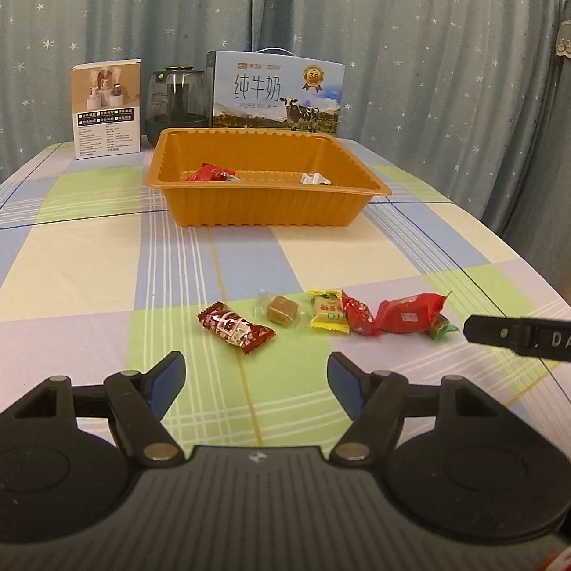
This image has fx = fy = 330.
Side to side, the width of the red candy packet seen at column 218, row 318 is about 2 centimetres.
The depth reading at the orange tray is 50 centimetres.
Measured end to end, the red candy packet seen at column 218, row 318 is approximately 5 centimetres.
